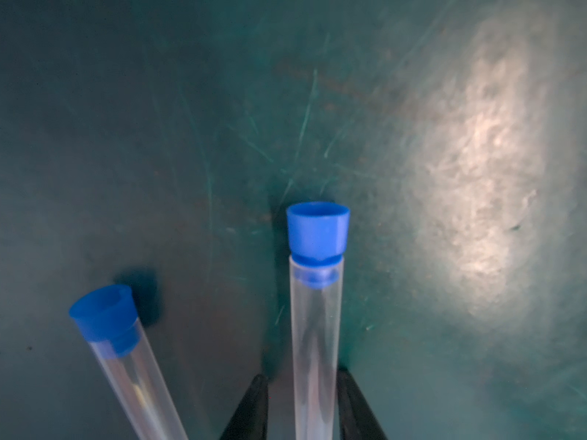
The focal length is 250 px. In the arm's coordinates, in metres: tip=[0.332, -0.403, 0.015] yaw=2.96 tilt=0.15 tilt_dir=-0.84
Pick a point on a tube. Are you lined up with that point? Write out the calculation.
Tube: at (316, 323)
Where the gripper would land: (301, 379)
Offset right in the picture: about 0.006 m
Offset up in the picture: about 0.033 m
Picture right, in the arm's axes = (cos(yaw), sin(yaw)) = (cos(2.96), sin(2.96)) = (-0.984, 0.181)
Picture up, in the arm's axes = (-sin(yaw), cos(yaw)) = (-0.181, -0.984)
Move = offset right * picture right + offset up * picture up = 0.006 * (-0.984, 0.181) + 0.033 * (-0.181, -0.984) = (-0.012, -0.031) m
Goal = tip + move = (0.332, -0.403) + (-0.012, -0.031) = (0.320, -0.434) m
Length of the move = sqrt((-0.012)^2 + (-0.031)^2) = 0.033 m
Lined up (within 0.02 m)? 0.033 >= 0.02, so no
